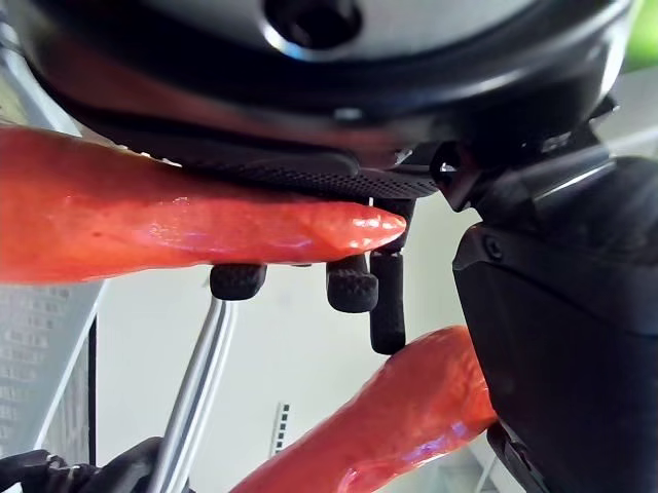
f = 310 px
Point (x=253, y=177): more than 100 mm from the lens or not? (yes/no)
no
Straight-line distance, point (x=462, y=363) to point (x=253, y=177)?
It comes to 84 mm.
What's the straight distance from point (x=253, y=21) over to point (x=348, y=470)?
About 108 mm.
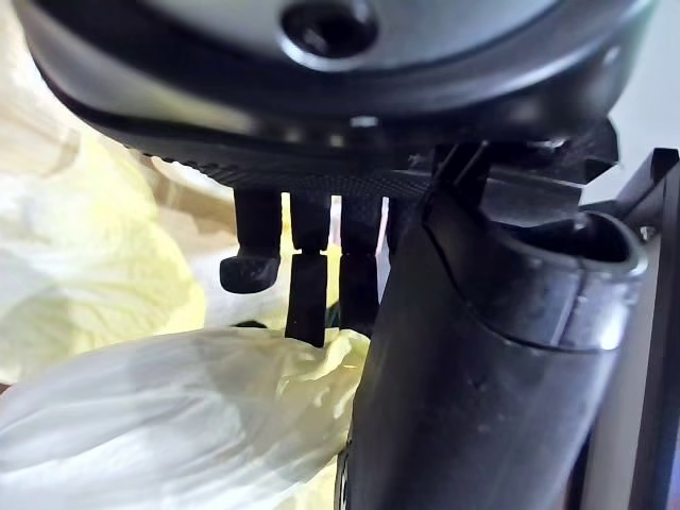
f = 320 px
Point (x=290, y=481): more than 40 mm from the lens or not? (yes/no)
yes
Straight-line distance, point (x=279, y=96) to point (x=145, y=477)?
It comes to 95 mm.
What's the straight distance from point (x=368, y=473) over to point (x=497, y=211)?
About 56 mm.
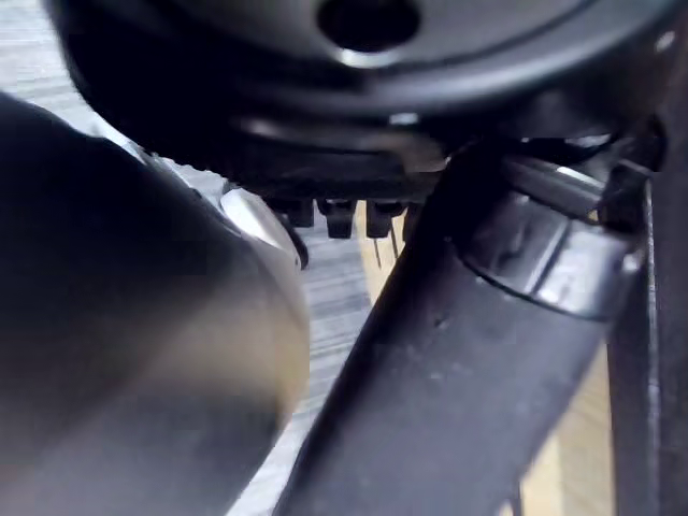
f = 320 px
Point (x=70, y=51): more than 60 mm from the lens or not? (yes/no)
no
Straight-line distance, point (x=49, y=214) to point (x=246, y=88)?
It comes to 41 mm.
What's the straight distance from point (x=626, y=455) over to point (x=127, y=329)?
About 192 mm.
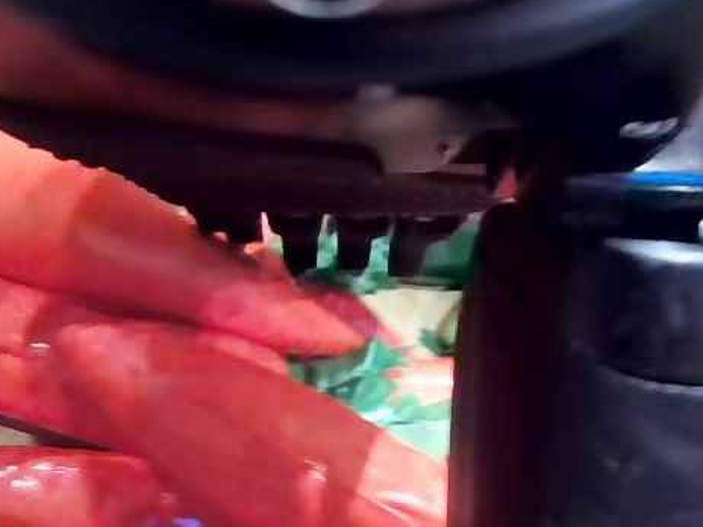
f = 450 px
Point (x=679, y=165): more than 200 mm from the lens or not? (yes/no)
no
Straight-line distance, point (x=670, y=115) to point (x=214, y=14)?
It comes to 48 mm.
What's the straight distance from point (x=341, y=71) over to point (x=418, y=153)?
About 19 mm.
